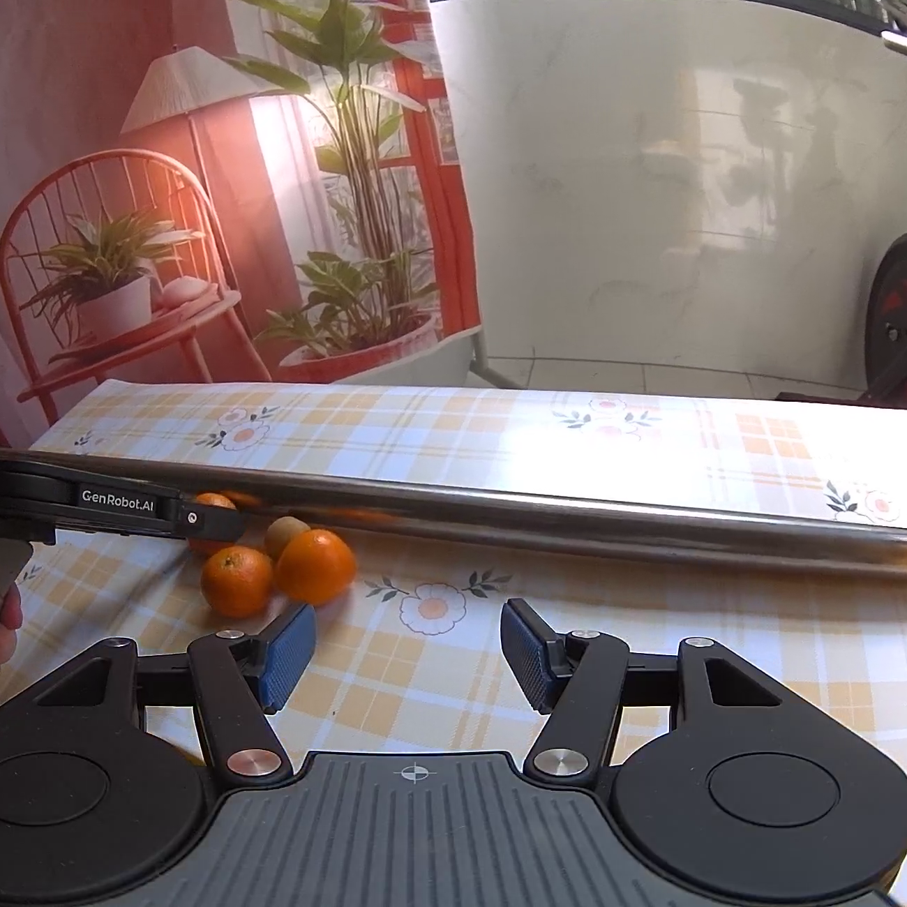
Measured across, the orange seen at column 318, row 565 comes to 4 cm.
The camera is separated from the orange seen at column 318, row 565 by 24 cm.
